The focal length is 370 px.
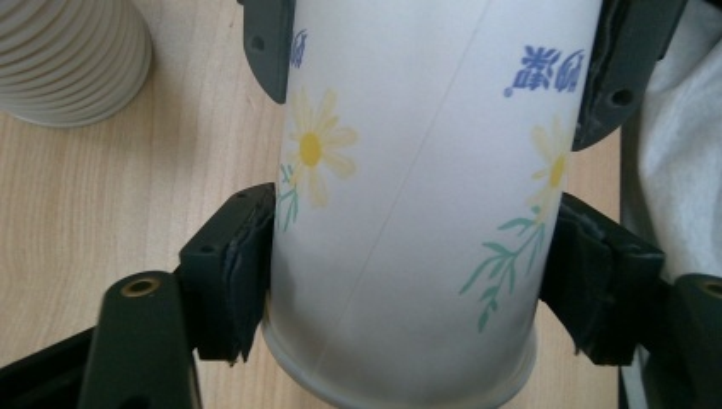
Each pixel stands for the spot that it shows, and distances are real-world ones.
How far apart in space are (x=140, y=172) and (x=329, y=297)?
0.14 meters

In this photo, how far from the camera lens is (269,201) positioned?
0.301 feet

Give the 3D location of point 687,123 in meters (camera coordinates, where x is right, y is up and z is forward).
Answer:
(0.188, 0.047, 0.212)

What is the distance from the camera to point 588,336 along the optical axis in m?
0.07

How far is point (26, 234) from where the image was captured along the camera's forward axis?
155mm

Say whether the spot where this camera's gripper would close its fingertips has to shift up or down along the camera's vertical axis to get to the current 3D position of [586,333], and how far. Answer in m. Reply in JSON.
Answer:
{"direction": "down", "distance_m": 0.018}

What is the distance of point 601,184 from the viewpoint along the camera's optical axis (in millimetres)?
208

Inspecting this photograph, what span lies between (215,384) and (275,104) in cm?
13.1

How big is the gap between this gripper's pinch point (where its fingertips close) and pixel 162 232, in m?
0.11

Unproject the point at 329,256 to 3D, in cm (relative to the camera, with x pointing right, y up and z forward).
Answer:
(-0.6, -1.0, 6.8)

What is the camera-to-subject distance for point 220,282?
0.07 m

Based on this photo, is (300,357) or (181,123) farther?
(181,123)

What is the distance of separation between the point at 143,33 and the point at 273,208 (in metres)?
0.13

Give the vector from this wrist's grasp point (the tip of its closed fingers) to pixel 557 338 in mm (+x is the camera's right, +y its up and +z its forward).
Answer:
(93, -62, 79)

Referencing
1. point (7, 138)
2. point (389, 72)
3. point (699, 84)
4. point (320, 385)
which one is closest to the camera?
point (389, 72)

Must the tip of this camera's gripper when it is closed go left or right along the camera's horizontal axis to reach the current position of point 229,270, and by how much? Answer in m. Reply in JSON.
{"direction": "left", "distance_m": 0.034}

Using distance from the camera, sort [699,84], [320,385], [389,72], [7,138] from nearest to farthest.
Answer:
1. [389,72]
2. [320,385]
3. [7,138]
4. [699,84]

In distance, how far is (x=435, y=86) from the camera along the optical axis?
54mm

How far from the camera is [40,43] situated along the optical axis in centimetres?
11.5

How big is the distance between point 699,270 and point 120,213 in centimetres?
28.3

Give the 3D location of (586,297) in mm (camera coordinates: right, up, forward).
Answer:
(44, -18, 72)

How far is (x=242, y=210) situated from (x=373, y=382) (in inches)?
1.83

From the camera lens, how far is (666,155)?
0.21 meters

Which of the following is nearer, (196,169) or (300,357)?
(300,357)

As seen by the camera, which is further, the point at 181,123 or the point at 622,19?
the point at 181,123

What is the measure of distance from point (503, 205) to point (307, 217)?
0.04 m

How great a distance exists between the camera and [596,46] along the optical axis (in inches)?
2.82
